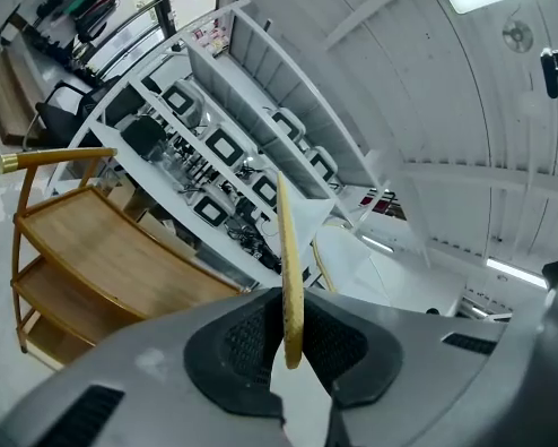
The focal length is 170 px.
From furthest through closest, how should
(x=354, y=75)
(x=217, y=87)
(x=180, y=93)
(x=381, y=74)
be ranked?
(x=354, y=75)
(x=381, y=74)
(x=217, y=87)
(x=180, y=93)

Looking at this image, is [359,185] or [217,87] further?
[359,185]

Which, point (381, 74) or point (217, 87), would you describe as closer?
point (217, 87)

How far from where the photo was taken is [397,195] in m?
2.410

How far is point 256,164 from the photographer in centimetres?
165.5

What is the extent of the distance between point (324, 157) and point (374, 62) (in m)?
1.292

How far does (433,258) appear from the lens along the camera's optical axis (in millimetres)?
3297

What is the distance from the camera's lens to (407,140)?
1730 millimetres

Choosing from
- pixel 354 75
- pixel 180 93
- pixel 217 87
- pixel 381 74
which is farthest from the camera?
pixel 354 75

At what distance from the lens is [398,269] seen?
13.938 ft

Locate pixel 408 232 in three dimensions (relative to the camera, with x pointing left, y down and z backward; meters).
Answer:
(-3.227, 0.289, -3.678)

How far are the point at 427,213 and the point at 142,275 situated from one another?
145.92 inches

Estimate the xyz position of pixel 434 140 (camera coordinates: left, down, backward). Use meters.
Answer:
(-1.798, -0.914, -1.409)

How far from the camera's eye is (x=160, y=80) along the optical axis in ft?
12.930

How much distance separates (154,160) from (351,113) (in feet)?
7.114

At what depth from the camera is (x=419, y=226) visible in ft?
8.803

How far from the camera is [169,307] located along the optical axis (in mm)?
358

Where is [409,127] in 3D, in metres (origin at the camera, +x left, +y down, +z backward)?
(-1.571, -1.126, -1.548)

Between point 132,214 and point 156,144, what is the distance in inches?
20.18

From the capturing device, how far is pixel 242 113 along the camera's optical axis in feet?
3.824

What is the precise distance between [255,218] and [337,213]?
4.364 metres

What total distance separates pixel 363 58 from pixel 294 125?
1269 millimetres

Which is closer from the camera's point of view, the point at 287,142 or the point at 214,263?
the point at 287,142
